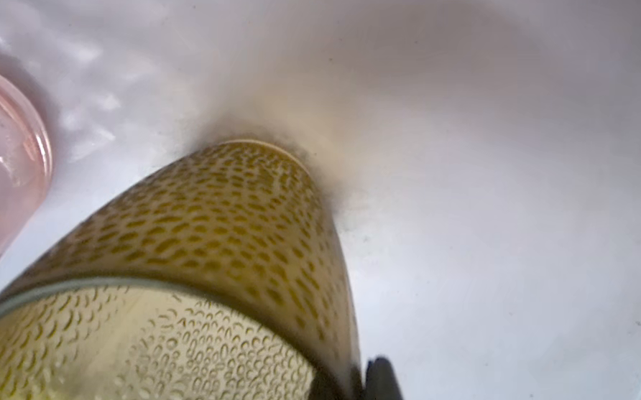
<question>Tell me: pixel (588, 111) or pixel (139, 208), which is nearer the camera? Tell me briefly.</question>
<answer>Of pixel (139, 208) and pixel (588, 111), the one nearer the lens is pixel (139, 208).</answer>
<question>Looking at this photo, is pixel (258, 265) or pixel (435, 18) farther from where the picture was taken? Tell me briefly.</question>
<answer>Comparing pixel (435, 18) and pixel (258, 265), the more distant object is pixel (435, 18).</answer>
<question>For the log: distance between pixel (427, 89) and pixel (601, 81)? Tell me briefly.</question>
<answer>The segment joining pixel (427, 89) and pixel (601, 81) has a length of 4.9cm.</answer>
